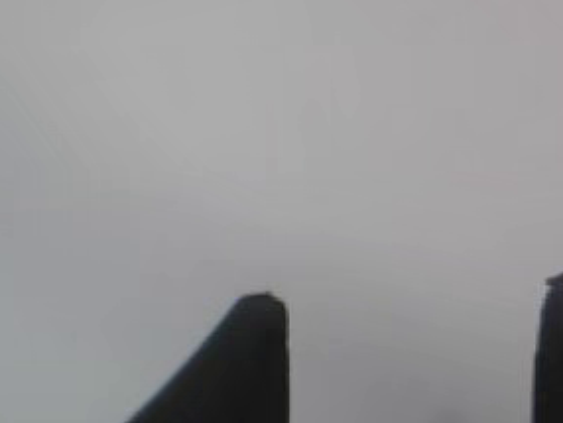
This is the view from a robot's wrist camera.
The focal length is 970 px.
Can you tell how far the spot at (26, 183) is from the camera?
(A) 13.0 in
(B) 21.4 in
(A)
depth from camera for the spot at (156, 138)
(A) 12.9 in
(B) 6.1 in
(A)
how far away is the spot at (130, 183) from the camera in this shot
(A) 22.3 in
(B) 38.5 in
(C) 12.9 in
(C)
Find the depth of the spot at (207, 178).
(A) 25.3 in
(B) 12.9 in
(B)
